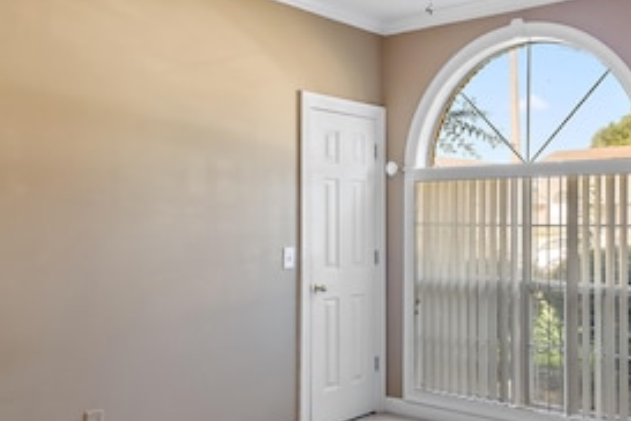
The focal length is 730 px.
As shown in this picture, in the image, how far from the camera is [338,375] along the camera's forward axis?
14.9 ft

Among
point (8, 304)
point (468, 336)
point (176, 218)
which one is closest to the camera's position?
point (8, 304)

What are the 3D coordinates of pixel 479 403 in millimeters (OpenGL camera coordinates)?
(1004, -1171, -4321)

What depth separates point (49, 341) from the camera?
3.29m

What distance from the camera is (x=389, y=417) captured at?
4.66 metres

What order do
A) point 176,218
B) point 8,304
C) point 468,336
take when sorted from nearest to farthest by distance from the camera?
point 8,304, point 176,218, point 468,336

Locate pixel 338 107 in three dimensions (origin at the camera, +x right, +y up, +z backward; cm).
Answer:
(16, 63, -454)

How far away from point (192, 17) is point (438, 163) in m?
1.77

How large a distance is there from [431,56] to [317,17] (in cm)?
75

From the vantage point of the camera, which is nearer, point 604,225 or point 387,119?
point 604,225

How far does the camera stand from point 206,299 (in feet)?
12.6

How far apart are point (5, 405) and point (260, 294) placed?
1.36 m

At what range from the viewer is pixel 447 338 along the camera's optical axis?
14.8 ft

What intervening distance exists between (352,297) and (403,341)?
45 cm

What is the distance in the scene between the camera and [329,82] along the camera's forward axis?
451cm

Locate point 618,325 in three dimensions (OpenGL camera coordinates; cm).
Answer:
(162, -61, -369)

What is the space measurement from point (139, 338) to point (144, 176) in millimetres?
756

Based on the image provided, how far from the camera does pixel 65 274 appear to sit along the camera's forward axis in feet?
11.0

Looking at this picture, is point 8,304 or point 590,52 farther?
point 590,52

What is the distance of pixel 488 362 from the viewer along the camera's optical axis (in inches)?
169

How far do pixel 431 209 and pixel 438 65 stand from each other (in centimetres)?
91

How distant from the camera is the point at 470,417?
436 cm
